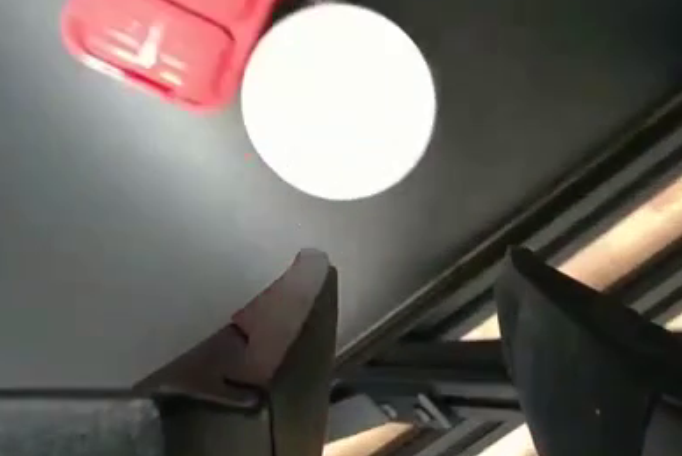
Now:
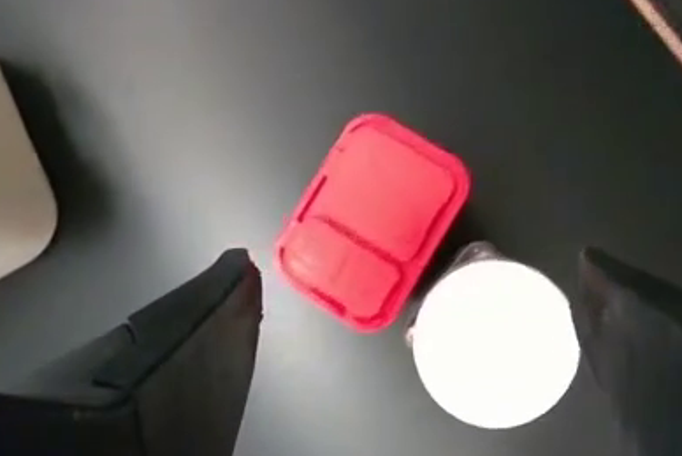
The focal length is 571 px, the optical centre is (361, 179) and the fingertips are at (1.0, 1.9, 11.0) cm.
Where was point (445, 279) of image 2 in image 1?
[272, 35]
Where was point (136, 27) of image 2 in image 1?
out of view
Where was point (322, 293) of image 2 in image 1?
[140, 73]
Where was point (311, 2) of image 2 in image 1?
out of view
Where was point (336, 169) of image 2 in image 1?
out of view
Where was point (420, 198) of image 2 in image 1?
out of view
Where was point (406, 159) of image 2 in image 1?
out of view
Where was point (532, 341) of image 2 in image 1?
[375, 95]
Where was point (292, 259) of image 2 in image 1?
[93, 35]
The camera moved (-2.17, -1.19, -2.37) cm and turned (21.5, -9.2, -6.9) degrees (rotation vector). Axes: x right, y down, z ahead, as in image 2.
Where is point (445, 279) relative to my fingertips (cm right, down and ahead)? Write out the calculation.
Same point in image 1: (272, 35)
Lens distortion: small
With the camera's turn undone = (272, 35) rotated by (-21.5, 9.2, 6.9) degrees = (371, 249)
Disparity in x = 371 - 445 = -74 px
Pixels from centre = 371 - 361 = 10 px
Depth = (focal length · move right - pixels from centre · move ahead) / disparity = (571 · (-2.17) - 10 · (-2.37)) / (-74) = (-1239.07 - (-23.7)) / (-74) = -1215.37 / (-74) = 16.4 cm
Right of the camera = (x - centre x) · depth / focal length = (445 - 361) · 16.4 / 571 = 2.4 cm
Down from the camera = (y - centre y) · depth / focal length = (279 - 179) · 16.4 / 571 = 2.9 cm
From the fingertips = (right, down, depth) - fingertips = (2.4, 2.9, 16.4) - (1.0, 1.9, 11.0) = (1.4, 1.0, 5.4) cm
Between the fingers? no
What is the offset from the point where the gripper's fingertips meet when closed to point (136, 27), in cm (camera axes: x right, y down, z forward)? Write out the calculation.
Same point in image 1: out of view, so can't triangulate
Depth by eye ≈ 30.0 cm
Right of the camera ≈ -12.0 cm
Down from the camera ≈ -8.1 cm
From the fingertips = (right, down, depth) - fingertips = (-12.0, -8.1, 30.0) - (1.0, 1.9, 11.0) = (-13.0, -10.0, 19.0) cm
Between the fingers? no
